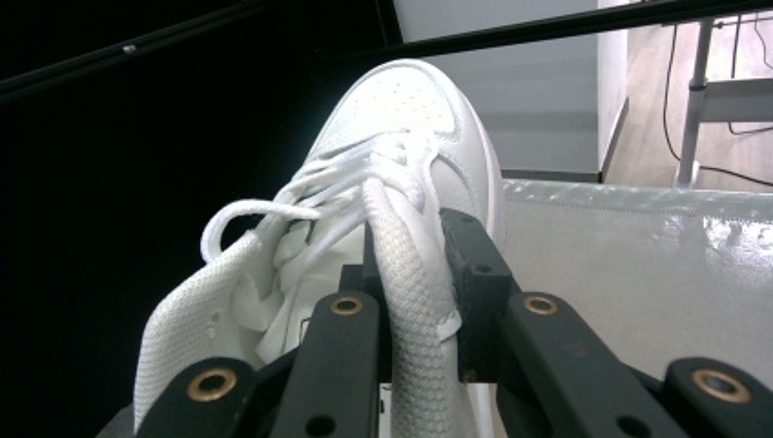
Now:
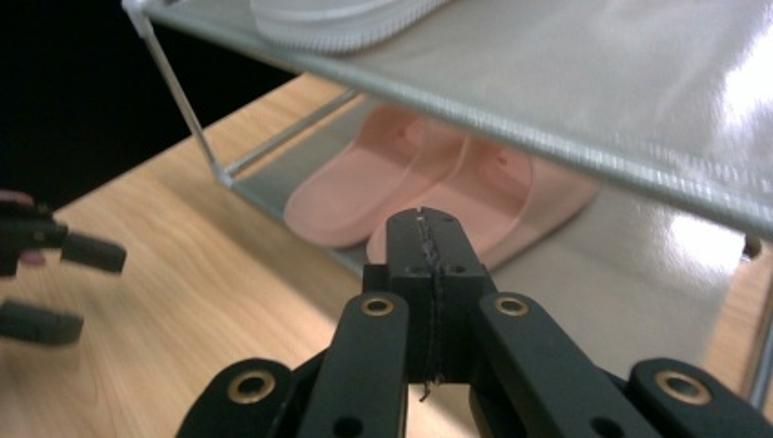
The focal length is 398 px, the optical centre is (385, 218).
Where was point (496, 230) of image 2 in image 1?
out of view
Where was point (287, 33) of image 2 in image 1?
hidden
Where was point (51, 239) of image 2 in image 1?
out of view
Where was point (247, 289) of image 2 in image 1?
out of view
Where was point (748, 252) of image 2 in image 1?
out of view
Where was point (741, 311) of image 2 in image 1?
out of view
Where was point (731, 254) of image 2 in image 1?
out of view
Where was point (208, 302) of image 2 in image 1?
out of view
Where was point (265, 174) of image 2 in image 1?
hidden
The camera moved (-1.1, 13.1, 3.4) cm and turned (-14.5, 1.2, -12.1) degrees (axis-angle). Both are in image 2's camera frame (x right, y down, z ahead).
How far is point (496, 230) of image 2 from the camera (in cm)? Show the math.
Same point in image 1: out of view, so can't triangulate
Depth by eye: about 31.5 cm
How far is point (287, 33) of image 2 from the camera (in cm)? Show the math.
Same point in image 1: hidden, so can't triangulate
Depth by eye: about 20.0 cm
